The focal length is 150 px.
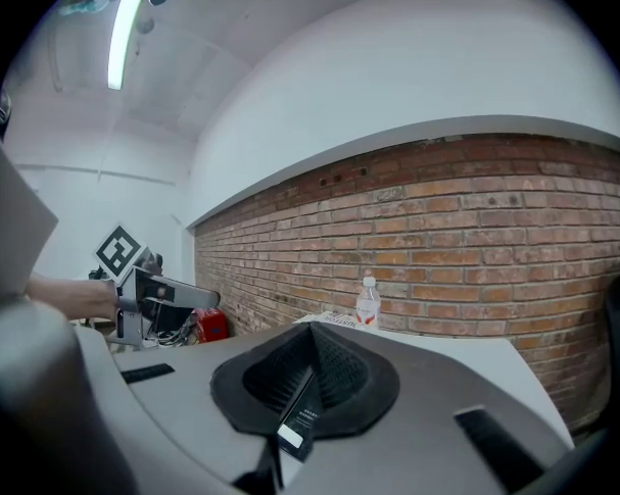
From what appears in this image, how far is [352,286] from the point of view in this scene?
0.600m

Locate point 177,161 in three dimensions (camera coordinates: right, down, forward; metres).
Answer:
(-2.287, -1.476, 1.964)

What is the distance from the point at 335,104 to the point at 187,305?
2.584ft

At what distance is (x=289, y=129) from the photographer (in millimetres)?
643

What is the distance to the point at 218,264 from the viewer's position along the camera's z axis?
1427 millimetres

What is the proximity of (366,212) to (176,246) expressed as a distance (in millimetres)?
2705

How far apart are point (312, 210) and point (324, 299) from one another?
0.421 metres

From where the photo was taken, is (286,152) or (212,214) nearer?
(286,152)

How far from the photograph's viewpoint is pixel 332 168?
66.8cm

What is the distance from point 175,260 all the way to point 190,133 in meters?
2.320

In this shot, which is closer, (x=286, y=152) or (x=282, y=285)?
(x=286, y=152)

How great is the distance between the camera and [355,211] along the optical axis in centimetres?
60.1

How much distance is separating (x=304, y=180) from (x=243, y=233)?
64.2 cm

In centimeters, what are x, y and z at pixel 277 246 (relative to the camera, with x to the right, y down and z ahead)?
(-18.8, -0.6, 87.8)

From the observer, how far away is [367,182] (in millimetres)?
571

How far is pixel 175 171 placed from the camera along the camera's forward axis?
1.955 metres

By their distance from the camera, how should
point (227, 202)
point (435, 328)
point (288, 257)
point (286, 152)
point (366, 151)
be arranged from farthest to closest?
point (227, 202) → point (288, 257) → point (286, 152) → point (366, 151) → point (435, 328)

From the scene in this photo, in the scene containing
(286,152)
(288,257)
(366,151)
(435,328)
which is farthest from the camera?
(288,257)

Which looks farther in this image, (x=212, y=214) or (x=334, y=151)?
(x=212, y=214)

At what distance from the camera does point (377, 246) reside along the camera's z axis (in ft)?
1.792

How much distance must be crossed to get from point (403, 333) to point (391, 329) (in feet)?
0.156

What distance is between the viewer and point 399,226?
499mm

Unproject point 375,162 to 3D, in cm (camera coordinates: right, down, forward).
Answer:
(26.3, -34.0, 54.8)
